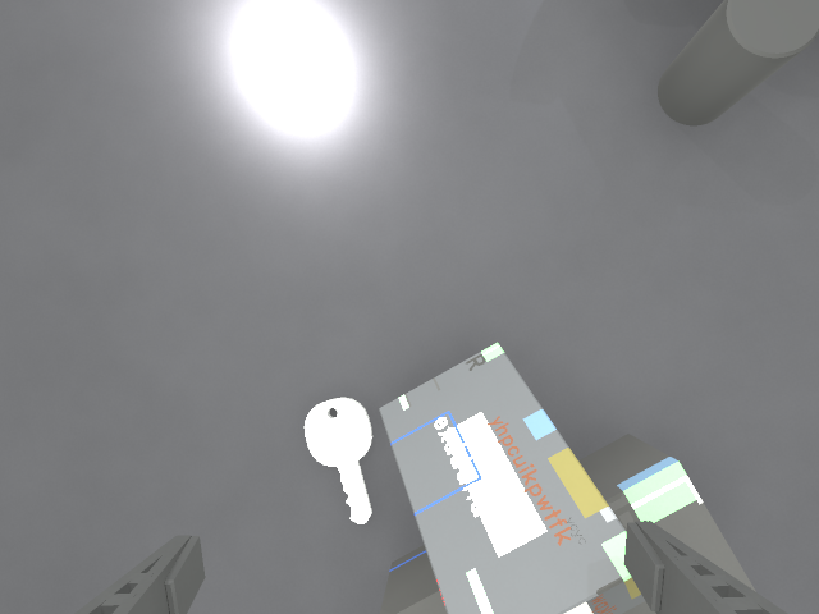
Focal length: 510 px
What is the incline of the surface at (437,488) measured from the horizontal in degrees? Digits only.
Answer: 46
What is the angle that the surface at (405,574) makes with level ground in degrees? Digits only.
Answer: 90
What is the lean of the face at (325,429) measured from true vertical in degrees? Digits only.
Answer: 90
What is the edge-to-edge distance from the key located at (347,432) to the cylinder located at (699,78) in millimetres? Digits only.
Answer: 164
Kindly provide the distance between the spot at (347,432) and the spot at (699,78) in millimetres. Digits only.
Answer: 177
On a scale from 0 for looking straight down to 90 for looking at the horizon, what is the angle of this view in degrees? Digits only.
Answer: 5
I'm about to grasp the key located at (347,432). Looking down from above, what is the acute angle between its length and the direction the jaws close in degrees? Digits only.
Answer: 76
